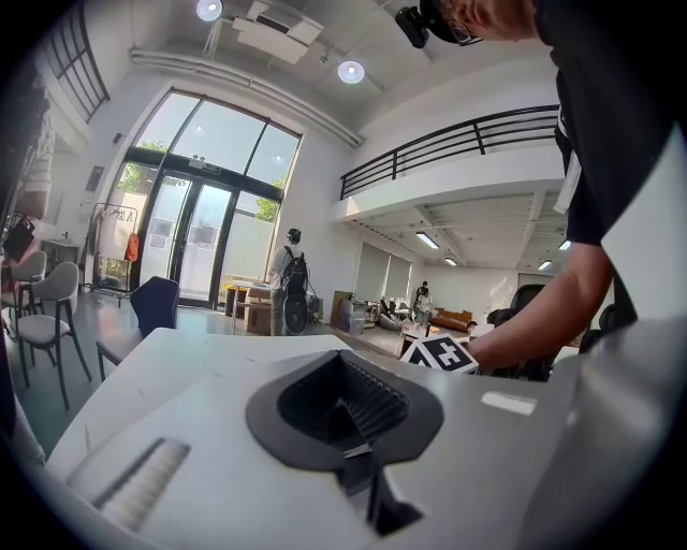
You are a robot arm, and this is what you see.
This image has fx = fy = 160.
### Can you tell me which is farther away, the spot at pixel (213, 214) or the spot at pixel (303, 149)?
The spot at pixel (303, 149)

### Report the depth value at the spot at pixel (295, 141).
3.4m

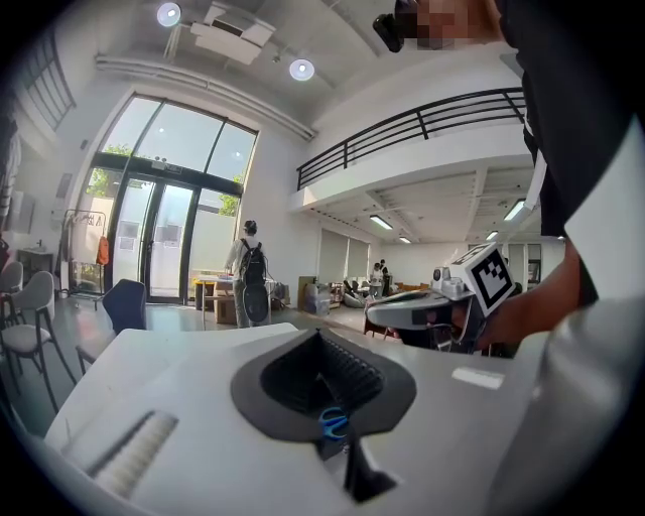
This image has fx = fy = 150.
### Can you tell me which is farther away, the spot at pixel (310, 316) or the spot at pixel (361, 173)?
The spot at pixel (310, 316)

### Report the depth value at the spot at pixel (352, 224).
5.4m

